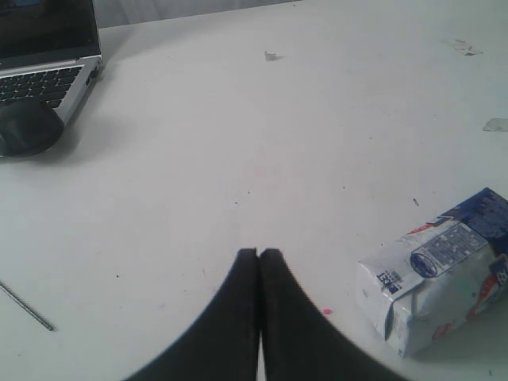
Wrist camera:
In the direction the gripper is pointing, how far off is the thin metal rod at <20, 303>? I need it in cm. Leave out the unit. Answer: 12.9
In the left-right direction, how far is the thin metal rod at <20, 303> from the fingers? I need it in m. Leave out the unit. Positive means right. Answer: -0.167
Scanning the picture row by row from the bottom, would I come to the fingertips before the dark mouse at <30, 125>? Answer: yes
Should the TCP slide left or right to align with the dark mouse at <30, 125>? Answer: left
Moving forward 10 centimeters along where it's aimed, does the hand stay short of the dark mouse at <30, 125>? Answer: yes
